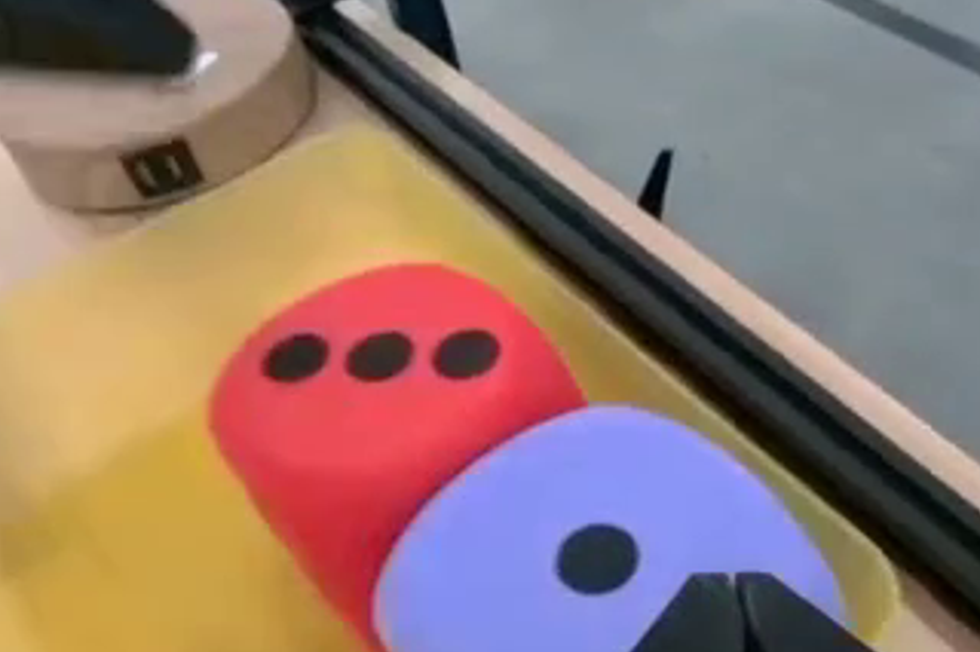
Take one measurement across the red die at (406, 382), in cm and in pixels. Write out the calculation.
Real span ≈ 8.0 cm
Edge pixels: (280, 537), (485, 286)
Span in the image = √((485 - 280)² + (537 - 286)²) = 324 px
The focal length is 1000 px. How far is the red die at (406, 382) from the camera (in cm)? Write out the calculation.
Depth = focal length · real span / span in the image = 1000 · 8.0 / 324 = 24.7 cm
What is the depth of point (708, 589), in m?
0.101
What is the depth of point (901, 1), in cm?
210.0
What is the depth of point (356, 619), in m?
0.250
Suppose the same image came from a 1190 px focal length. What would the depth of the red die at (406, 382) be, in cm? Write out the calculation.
Depth = focal length · real span / span in the image = 1190 · 8.0 / 324 = 29.4 cm
